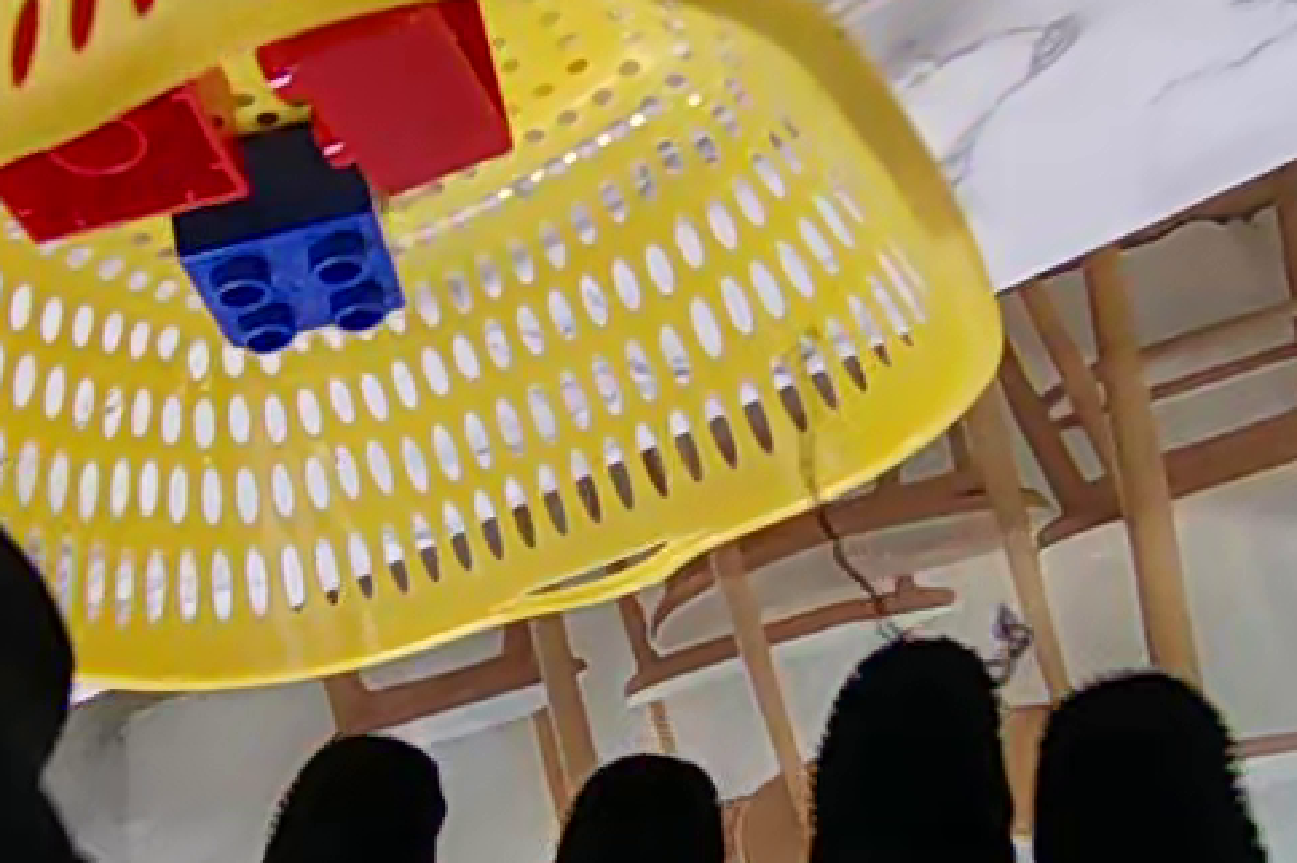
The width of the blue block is 32 millimeters.
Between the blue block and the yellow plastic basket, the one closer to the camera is the blue block.
